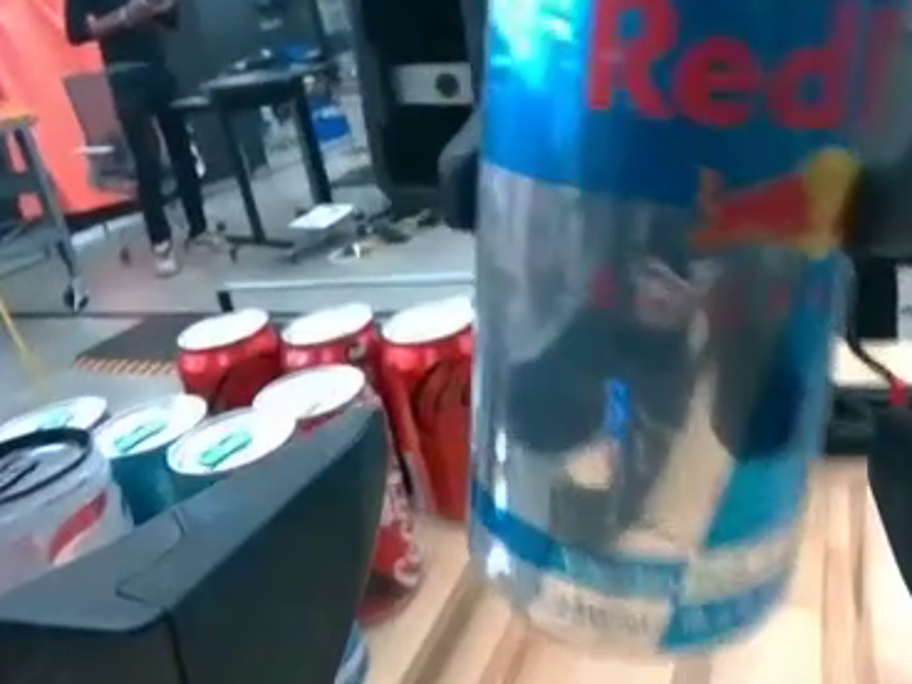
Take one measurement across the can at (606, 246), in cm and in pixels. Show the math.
True size ≈ 4.3 cm
Edges: (478, 242), (844, 254)
Apparent size = √((844 - 478)² + (254 - 242)²) = 366 px
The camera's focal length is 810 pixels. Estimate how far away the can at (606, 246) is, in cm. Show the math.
Depth = focal length · true size / apparent size = 810 · 4.3 / 366 = 9.5 cm
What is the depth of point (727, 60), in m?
0.08
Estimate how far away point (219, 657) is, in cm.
6.4
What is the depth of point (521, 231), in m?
0.09
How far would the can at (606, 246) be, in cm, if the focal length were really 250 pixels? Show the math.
Depth = focal length · true size / apparent size = 250 · 4.3 / 366 = 2.9 cm
